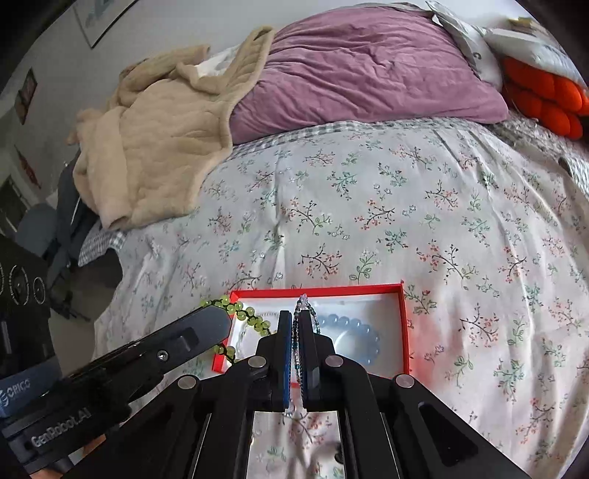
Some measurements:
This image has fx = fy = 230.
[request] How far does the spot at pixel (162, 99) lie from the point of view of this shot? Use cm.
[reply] 54.9cm.
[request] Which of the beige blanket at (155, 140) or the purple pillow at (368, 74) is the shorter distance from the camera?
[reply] The purple pillow.
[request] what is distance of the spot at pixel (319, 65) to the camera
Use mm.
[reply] 429mm.
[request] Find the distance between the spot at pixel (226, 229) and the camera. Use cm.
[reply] 39.4cm.
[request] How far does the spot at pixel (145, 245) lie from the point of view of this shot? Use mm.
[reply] 481mm.
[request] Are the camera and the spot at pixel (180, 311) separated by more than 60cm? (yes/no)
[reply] No.
